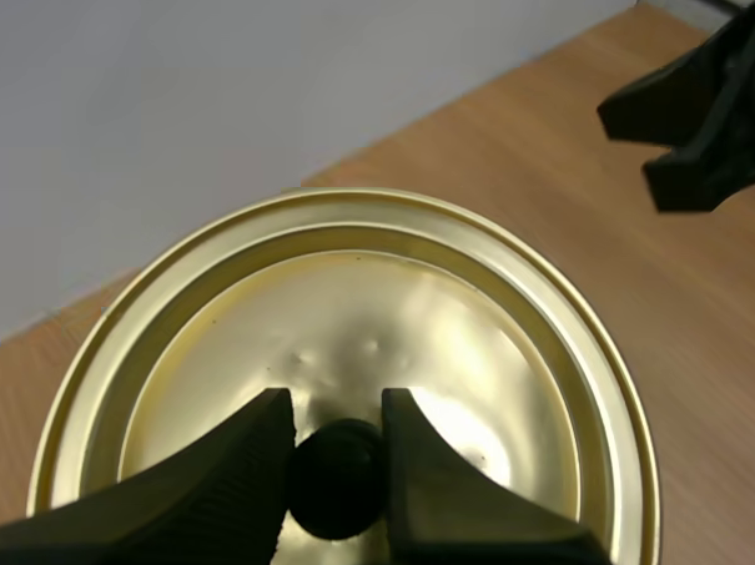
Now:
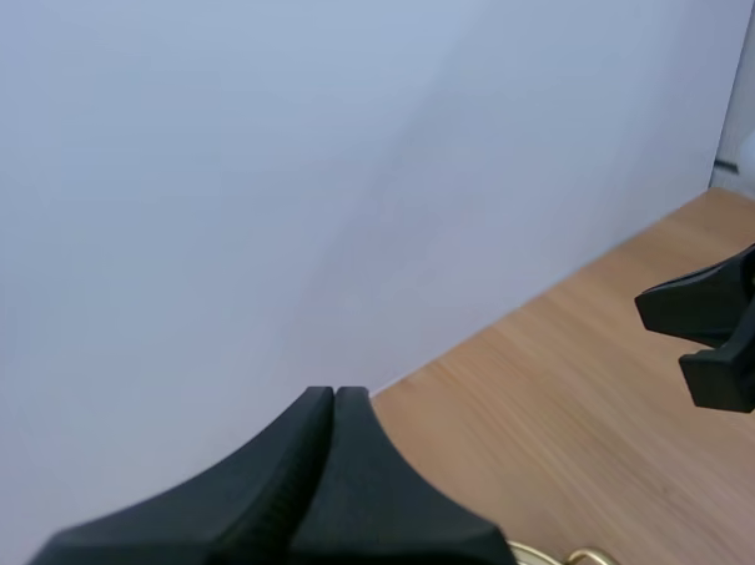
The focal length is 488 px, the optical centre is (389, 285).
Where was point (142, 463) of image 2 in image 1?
out of view
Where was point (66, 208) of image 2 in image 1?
out of view
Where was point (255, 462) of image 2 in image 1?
on the gripper
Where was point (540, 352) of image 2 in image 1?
[444, 167]
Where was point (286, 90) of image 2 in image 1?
out of view
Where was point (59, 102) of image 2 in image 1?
out of view
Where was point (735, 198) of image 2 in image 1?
[661, 16]
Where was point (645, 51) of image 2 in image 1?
out of view
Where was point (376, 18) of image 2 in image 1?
out of view
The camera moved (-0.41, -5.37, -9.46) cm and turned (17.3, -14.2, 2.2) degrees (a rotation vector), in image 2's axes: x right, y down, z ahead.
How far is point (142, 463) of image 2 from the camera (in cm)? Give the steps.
In image 1: out of view, so can't triangulate
Depth by eye ≈ 43.7 cm
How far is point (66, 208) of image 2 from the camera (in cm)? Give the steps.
In image 1: out of view, so can't triangulate
Depth by eye ≈ 30.4 cm
